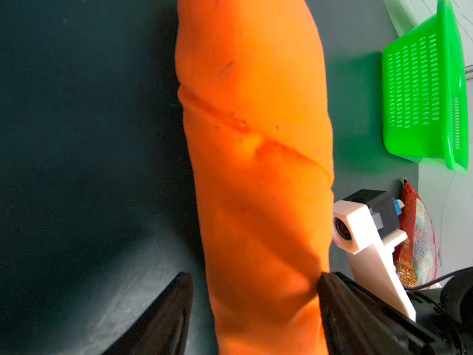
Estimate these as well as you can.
1. My fingers need to get to the cloth at pixel (x=250, y=61). Left or right, up or down, forward or back, by how much each?
A) 0.3 centimeters to the left / 9.0 centimeters up / 2.3 centimeters forward
B) 0.3 centimeters to the left / 9.0 centimeters down / 2.3 centimeters forward
A)
